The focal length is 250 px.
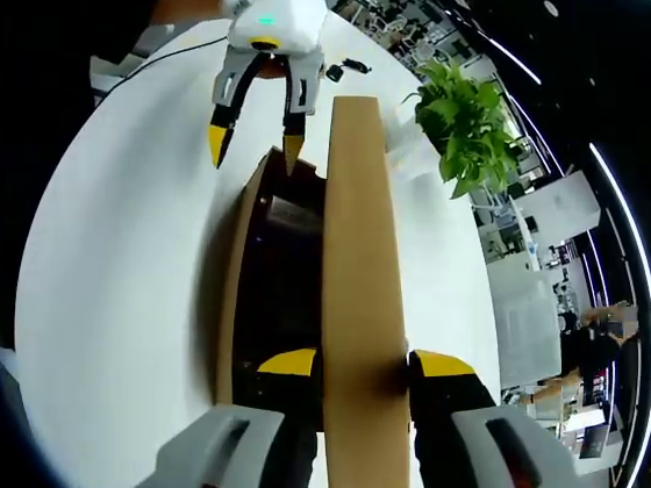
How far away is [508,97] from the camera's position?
12.015 feet

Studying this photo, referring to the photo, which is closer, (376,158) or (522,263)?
(376,158)

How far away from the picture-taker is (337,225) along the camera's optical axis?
0.444 ft

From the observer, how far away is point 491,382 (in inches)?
22.26

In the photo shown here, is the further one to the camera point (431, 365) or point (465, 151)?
point (465, 151)

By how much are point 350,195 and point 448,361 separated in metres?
0.10

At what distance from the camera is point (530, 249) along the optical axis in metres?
2.26

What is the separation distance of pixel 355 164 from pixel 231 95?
0.15 meters

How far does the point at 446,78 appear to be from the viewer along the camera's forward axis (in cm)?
41.8

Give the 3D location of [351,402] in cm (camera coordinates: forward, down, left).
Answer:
(9.6, 7.3, -1.0)

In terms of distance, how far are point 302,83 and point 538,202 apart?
206.94 inches

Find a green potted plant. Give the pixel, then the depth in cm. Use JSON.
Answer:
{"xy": [466, 120], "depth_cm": 41.0}

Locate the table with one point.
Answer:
[117, 260]

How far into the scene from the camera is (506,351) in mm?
696

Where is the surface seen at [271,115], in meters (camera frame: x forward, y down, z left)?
(0.406, -0.237, 0.106)

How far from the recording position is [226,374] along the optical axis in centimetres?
18.3

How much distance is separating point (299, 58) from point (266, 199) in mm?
154

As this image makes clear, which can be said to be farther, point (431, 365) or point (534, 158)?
point (534, 158)

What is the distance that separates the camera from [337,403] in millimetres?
96
